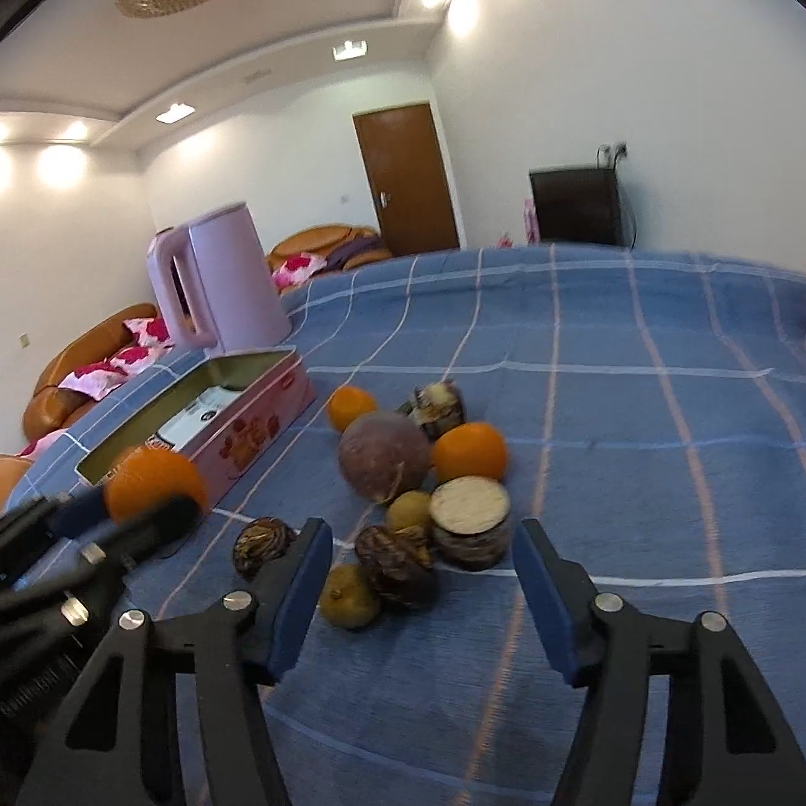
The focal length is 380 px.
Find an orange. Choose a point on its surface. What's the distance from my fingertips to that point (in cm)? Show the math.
Where the fingertips would meet: at (422, 531), depth ≈ 12.9 cm
Orange: at (472, 449), depth ≈ 18.9 cm
Ahead = object depth - fingertip depth = 18.9 - 12.9 = 6.0 cm
Right of the fingertips ≈ 2.5 cm
Down from the fingertips ≈ -2.5 cm
Total distance = √(ahead² + right² + down²) = √(6.0² + 2.5² + (-2.5)²) = 7.0 cm
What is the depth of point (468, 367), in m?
0.316
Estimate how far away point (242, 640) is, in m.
0.061
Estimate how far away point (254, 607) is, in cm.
6.9
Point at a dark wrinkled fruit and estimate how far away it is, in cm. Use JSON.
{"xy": [396, 561], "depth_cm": 13.7}
